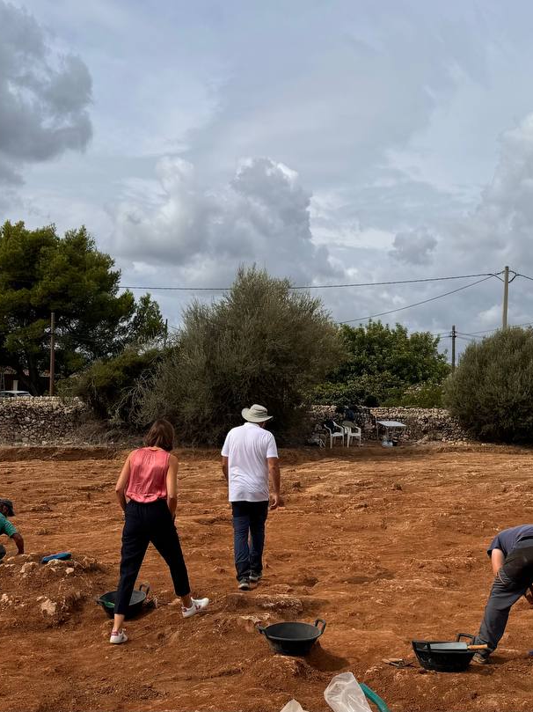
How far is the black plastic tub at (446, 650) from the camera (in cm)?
486.3
